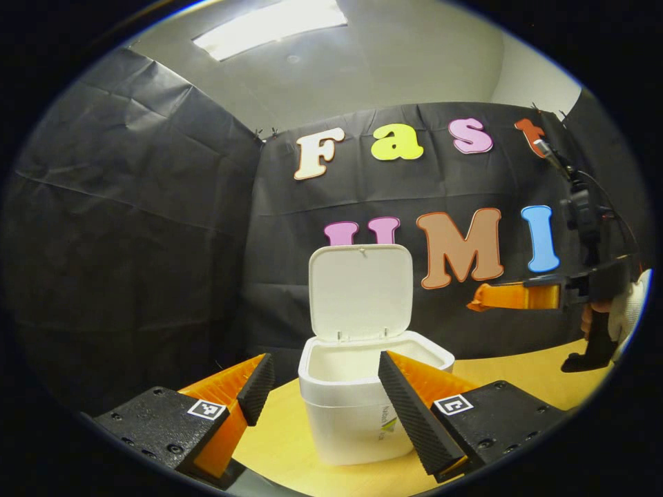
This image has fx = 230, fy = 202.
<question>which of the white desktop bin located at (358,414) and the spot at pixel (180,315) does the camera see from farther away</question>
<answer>The spot at pixel (180,315)</answer>
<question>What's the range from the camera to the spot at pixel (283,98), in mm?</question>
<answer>1646 mm</answer>
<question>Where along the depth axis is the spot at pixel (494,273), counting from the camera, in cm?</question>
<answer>60.6 cm</answer>
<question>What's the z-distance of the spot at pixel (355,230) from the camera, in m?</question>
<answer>0.799 m</answer>
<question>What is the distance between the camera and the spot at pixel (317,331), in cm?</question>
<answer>35.8 cm</answer>
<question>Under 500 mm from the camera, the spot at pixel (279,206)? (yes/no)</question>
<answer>No</answer>
